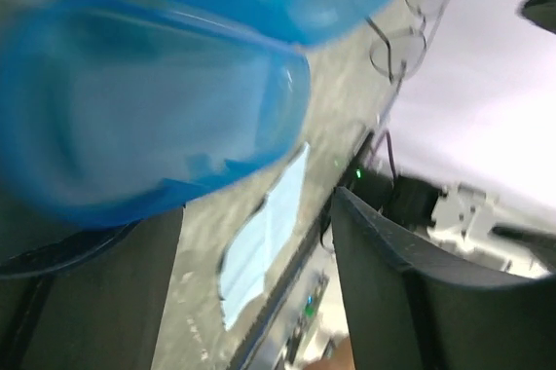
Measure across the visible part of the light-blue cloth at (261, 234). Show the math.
True size ≈ 15.6 cm
Opposite edges: (223, 314), (307, 143)
Size in pixels = √((307 − 223)² + (314 − 143)²) = 191 px
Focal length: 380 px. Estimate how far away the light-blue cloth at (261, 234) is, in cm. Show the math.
Depth = focal length × true size ÷ size in pixels = 380 × 15.6 ÷ 191 = 31.0 cm
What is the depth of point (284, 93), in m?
0.226
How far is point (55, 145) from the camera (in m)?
0.098
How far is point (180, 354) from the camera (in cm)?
25.7
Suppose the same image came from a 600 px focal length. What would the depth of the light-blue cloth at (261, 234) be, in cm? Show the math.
Depth = focal length × true size ÷ size in pixels = 600 × 15.6 ÷ 191 = 49.0 cm
